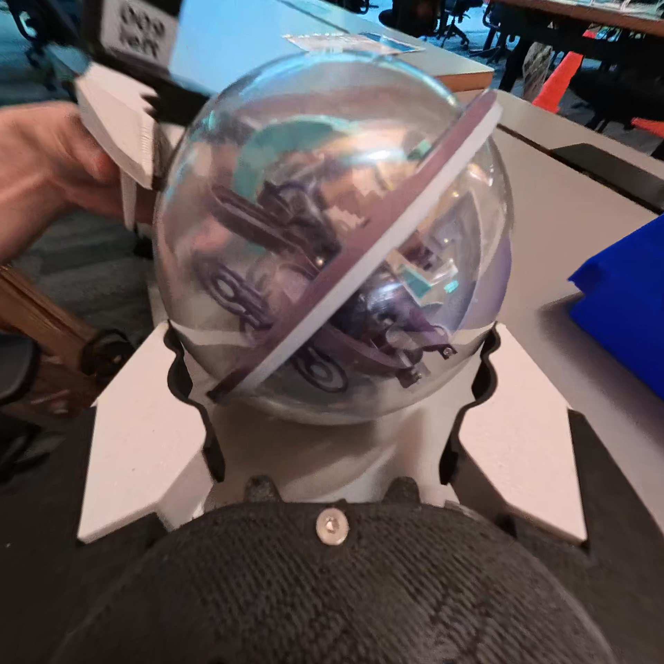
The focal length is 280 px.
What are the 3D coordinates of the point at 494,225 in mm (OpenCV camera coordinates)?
(53, -35, 92)

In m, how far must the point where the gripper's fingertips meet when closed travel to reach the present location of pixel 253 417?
0.09

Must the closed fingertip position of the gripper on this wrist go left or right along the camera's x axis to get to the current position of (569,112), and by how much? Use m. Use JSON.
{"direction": "right", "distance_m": 2.148}

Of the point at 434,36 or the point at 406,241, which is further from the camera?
the point at 434,36

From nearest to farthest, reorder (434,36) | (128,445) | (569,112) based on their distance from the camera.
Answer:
(128,445) → (569,112) → (434,36)

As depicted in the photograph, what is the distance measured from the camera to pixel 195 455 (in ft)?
0.21

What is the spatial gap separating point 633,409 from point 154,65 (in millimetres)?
403

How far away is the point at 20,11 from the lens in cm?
195.5

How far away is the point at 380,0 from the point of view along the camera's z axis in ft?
10.86

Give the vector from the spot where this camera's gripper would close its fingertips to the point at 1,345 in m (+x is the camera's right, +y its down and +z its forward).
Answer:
(-0.292, 0.026, 0.093)

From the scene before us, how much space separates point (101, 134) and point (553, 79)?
376.4 cm

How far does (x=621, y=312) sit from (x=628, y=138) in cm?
347.0

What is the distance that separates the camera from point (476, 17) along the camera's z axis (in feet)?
13.50

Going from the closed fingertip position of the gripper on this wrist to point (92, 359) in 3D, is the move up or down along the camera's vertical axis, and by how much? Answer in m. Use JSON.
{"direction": "down", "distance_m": 0.079}

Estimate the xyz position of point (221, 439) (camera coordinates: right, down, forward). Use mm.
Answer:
(-66, 64, 166)

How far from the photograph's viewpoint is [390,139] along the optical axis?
77 mm

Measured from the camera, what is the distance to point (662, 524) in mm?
157

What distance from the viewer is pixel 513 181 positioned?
381mm

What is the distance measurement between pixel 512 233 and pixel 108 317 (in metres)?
1.30

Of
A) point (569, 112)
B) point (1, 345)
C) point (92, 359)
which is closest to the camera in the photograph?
point (1, 345)

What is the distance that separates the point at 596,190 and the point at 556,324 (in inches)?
11.40

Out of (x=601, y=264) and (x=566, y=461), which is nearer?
(x=566, y=461)

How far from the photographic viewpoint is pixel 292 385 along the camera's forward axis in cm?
9.3

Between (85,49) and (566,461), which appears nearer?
(566,461)

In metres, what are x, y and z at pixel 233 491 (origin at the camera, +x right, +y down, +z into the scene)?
(-0.053, 0.087, 0.152)

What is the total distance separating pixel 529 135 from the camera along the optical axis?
0.48 meters

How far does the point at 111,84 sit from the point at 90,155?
56 millimetres
